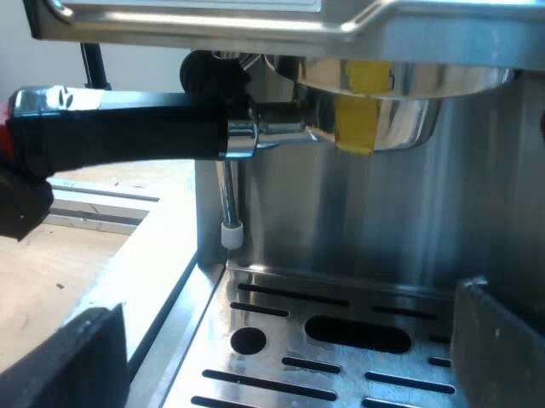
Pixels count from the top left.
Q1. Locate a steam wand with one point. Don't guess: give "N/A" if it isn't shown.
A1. (228, 204)

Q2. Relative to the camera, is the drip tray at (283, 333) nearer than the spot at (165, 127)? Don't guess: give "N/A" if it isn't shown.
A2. no

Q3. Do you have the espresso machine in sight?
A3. yes

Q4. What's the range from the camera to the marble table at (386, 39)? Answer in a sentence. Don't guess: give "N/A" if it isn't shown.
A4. N/A

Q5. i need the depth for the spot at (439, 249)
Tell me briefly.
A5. Roughly 287 mm.

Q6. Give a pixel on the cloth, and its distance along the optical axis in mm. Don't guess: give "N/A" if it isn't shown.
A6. N/A

